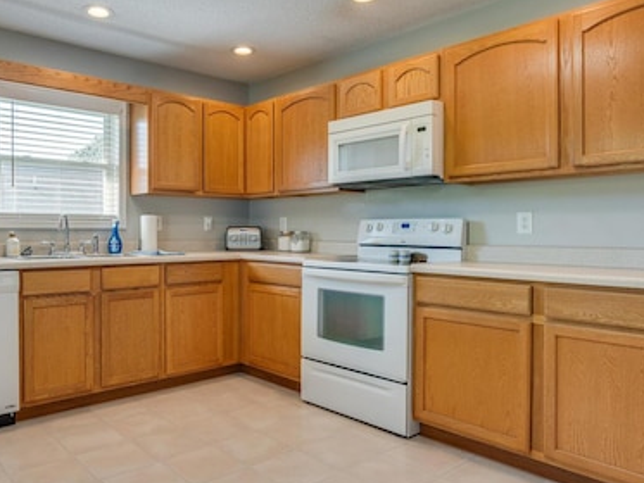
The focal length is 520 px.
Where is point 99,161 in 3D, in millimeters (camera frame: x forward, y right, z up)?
(3630, -1660, 597)

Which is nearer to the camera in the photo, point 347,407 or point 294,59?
point 347,407

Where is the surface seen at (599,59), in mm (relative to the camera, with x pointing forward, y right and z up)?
(2528, 1212, 818)

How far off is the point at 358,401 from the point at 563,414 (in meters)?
1.04

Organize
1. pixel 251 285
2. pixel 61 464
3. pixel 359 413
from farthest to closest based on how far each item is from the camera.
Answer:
pixel 251 285, pixel 359 413, pixel 61 464

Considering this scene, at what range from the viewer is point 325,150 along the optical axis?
3.65 meters

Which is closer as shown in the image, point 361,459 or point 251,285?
point 361,459

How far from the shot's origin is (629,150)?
8.10ft

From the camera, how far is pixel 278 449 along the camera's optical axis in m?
2.58

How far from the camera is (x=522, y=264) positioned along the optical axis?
291cm

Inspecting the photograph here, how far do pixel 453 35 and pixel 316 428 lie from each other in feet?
8.07

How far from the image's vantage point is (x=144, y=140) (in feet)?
11.9

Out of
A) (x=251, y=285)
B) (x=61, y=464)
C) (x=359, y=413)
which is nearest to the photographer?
(x=61, y=464)

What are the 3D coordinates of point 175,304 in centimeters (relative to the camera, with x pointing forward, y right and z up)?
(343, -101, -43)

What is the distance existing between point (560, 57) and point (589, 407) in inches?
61.9

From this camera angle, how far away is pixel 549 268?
2.66 metres

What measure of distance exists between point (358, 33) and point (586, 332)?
230 centimetres

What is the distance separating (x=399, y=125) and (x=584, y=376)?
61.4 inches

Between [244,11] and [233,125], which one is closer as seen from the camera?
[244,11]

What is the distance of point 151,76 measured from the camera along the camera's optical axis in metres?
3.90

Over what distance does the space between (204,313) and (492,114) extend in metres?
2.20

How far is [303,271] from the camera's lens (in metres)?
3.33

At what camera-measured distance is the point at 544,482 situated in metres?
2.45
